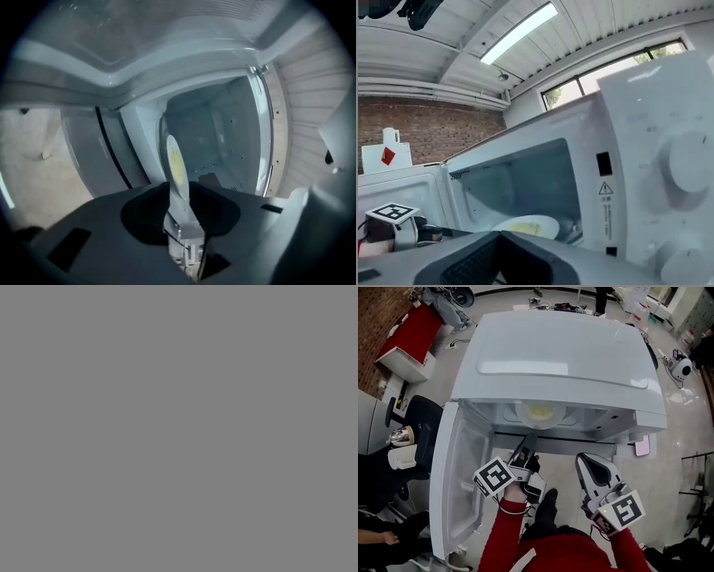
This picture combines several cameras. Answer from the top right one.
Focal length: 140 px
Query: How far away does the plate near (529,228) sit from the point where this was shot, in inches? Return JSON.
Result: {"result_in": 9.9}
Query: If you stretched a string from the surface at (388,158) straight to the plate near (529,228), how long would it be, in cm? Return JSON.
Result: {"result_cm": 151.6}
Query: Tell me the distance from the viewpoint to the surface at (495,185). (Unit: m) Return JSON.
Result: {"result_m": 0.404}
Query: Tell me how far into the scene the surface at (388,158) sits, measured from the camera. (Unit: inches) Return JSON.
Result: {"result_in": 32.7}
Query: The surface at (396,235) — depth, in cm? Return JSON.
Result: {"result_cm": 7.9}
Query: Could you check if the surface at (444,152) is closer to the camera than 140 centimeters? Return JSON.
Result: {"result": false}
